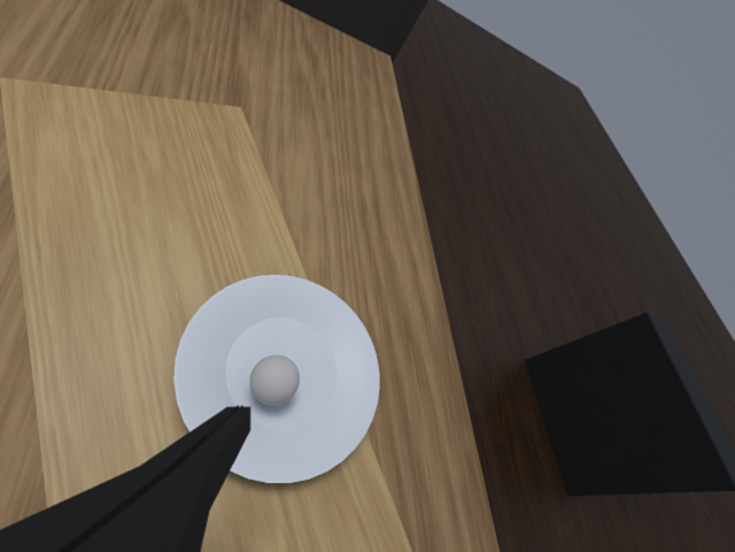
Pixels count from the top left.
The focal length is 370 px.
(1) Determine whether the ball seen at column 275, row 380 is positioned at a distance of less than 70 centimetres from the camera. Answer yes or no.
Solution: Yes
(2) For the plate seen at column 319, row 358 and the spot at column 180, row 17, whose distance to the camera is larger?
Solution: The spot at column 180, row 17
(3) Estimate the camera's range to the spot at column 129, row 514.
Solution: 7.8 centimetres
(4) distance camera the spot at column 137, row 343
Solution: 28.9 centimetres
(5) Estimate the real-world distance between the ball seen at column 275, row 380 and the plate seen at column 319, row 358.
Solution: 7.3 centimetres
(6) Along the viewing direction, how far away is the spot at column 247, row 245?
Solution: 37.8 centimetres
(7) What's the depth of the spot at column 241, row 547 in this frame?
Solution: 25.8 centimetres
